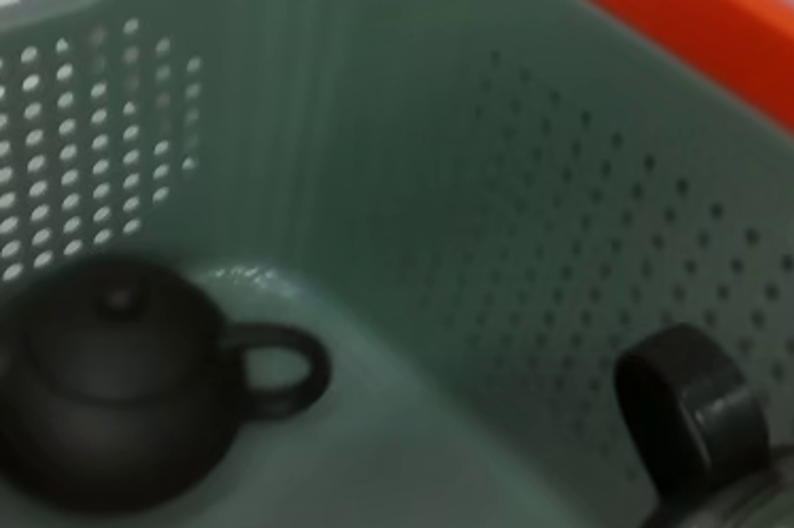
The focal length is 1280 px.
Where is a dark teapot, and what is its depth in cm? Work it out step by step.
Location: (111, 393)
Opposite edges: (88, 261), (192, 484)
Size in pixels = sqrt((192 - 88)**2 + (484 - 261)**2) = 246 px
Physical size ~ 7.2 cm
Depth = focal length * physical size / size in pixels = 1280 * 7.2 / 246 = 37.5 cm
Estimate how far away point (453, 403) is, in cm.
43.0
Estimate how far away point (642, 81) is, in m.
0.318
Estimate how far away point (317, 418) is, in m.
0.422
